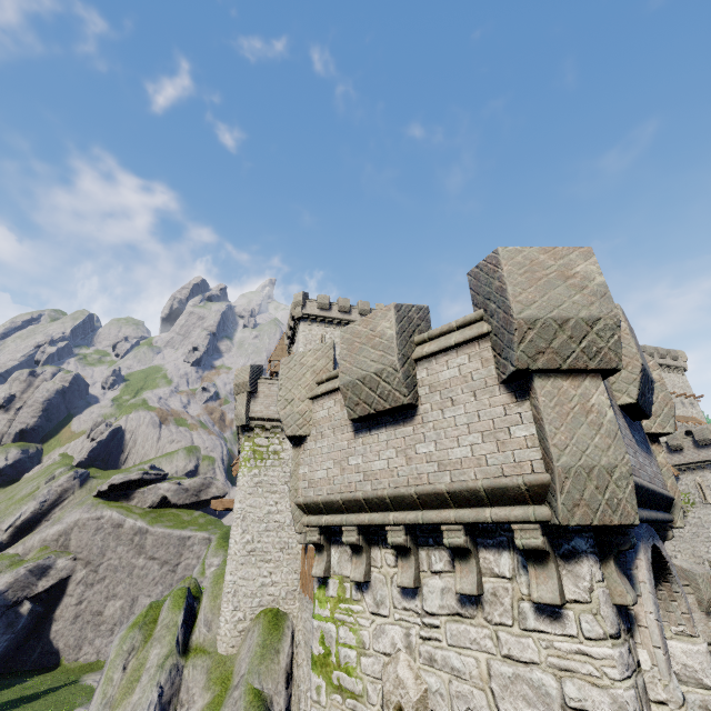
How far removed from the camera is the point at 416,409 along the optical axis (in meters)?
5.78

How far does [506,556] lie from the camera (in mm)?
4660

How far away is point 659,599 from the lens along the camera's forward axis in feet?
20.4

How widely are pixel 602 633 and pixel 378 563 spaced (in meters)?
3.16

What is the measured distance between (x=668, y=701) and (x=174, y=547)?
57022 mm

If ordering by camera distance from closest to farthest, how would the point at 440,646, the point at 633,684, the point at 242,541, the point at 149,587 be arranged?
the point at 633,684 → the point at 440,646 → the point at 242,541 → the point at 149,587

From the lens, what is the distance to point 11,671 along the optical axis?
42.7 m

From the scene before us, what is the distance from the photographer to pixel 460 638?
15.5 feet

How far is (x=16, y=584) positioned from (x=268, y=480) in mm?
46776

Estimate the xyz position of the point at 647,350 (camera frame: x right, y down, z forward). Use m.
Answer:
(45.04, -0.77, 54.91)

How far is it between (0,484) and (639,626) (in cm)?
9721

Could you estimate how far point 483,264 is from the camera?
547 cm

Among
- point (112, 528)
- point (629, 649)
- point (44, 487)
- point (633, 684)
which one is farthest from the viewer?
point (44, 487)

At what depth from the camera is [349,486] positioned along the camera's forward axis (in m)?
6.27

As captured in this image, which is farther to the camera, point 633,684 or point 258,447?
point 258,447

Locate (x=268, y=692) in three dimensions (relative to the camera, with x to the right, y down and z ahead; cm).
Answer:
(-383, 1480, 1560)

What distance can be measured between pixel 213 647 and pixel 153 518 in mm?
42182

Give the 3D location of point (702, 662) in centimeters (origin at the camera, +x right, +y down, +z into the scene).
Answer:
(560, 495, 573)

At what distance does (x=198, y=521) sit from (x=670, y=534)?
60.8 m

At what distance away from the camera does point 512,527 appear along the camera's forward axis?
4355mm

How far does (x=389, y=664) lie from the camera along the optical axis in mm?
5246

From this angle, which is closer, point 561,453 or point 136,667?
point 561,453

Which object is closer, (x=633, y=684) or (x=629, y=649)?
(x=633, y=684)
